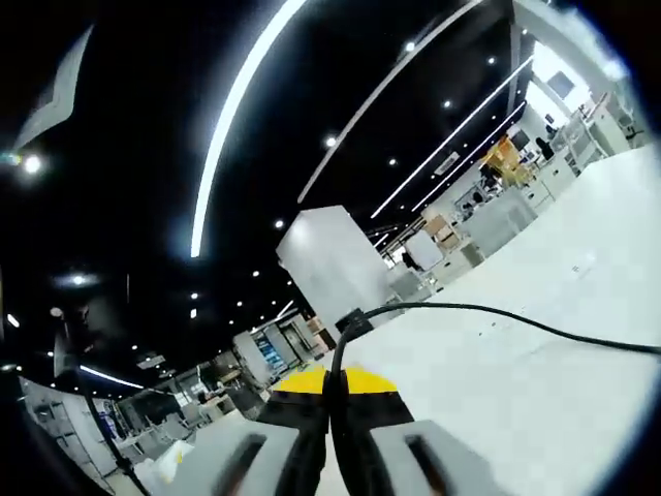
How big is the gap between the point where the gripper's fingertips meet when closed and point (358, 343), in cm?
112.3

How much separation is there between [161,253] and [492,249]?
3.699 metres

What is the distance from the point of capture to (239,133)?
1.918 metres

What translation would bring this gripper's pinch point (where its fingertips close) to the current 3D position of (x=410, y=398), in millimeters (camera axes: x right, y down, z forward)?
(125, 185, 188)

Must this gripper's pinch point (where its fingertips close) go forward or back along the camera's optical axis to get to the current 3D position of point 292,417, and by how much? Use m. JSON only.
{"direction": "back", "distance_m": 0.063}

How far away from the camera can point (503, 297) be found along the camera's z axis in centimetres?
38.4

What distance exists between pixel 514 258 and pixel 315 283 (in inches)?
119.18

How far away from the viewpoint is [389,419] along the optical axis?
65mm

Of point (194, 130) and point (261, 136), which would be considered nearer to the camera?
point (194, 130)

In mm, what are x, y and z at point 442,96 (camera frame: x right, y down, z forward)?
(2016, -3080, 2779)

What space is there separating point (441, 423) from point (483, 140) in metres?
7.258

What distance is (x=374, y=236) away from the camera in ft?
16.866

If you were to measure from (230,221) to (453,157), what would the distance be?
215.89 inches

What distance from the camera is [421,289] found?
239.3 cm

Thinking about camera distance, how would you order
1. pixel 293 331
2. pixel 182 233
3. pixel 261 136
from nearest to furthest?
pixel 261 136 < pixel 182 233 < pixel 293 331

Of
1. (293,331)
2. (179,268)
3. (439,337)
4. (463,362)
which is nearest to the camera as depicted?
(463,362)

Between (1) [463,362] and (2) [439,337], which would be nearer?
(1) [463,362]

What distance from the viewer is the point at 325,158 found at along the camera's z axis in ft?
8.836

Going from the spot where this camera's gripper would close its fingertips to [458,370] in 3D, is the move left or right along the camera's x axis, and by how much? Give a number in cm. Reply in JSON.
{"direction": "right", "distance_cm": 19.9}

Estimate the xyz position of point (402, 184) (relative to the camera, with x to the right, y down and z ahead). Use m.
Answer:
(1.646, -1.880, 4.824)

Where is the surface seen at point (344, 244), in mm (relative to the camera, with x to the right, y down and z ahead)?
(164, -280, 3338)

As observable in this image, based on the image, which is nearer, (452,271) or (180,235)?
(452,271)

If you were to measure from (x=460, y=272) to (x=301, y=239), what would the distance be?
2.327 meters

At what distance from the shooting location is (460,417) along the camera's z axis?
0.185m

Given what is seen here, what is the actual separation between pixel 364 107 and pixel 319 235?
188.0 centimetres

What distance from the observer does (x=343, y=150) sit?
310.5cm

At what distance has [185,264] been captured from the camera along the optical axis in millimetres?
2936
